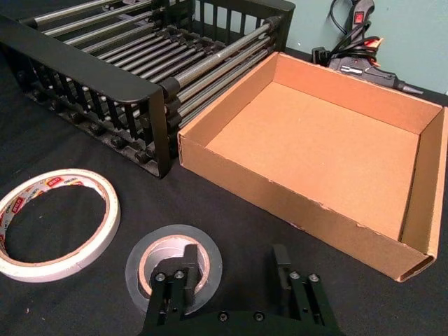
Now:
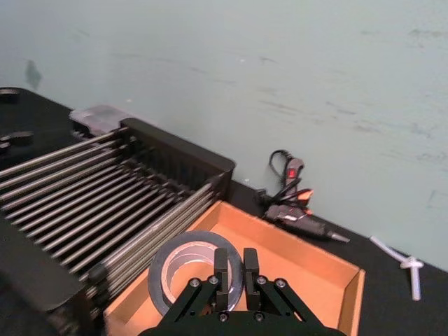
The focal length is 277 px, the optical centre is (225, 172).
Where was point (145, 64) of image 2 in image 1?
out of view
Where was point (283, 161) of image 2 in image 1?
[347, 7]
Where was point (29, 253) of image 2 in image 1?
[95, 66]
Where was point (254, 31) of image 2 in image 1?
out of view
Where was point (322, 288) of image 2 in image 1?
[394, 133]
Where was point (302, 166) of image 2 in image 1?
[372, 8]
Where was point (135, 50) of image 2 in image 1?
out of view
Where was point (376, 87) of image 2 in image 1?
out of view
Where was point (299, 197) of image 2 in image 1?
[366, 45]
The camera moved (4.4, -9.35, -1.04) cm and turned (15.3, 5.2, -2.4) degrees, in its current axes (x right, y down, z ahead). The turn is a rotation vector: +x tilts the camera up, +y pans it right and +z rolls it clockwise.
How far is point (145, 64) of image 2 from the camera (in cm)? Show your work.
In image 1: out of view, so can't triangulate
Depth by eye ~ 51.4 cm
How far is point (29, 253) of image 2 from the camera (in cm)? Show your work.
In image 1: (95, 66)
Lens distortion: small
Corrected for the turn = (95, 66) rotated by (-15.3, -5.2, 2.4) degrees = (76, 136)
Parallax in y = 136 - 253 = -117 px
Pixels from centre = 136 - 172 = -36 px
Depth = (focal length * move down - pixels from centre * move ahead) / parallax = (277 * (-9.35) - (-36) * (-1.04)) / (-117) = (-2589.95 - 37.44) / (-117) = -2627.39 / (-117) = 22.5 cm
